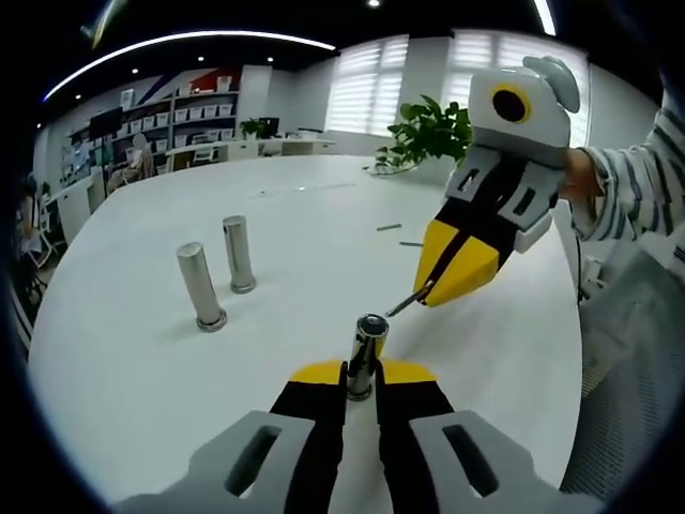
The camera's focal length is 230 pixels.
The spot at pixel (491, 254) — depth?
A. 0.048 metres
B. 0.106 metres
B
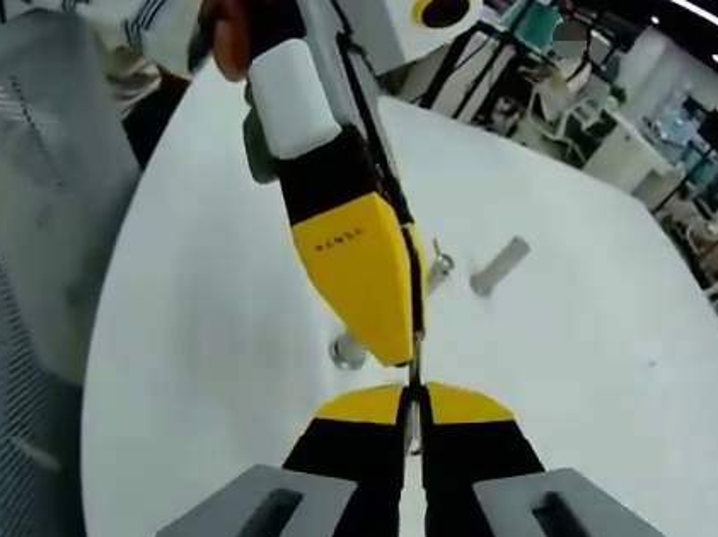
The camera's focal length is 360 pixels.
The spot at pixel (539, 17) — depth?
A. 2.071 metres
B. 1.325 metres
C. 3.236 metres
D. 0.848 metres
B
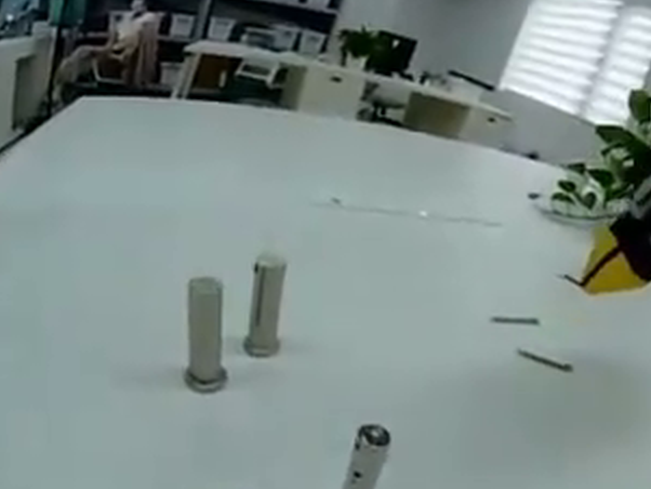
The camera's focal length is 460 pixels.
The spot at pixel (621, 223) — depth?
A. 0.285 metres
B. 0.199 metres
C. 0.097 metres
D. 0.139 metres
A
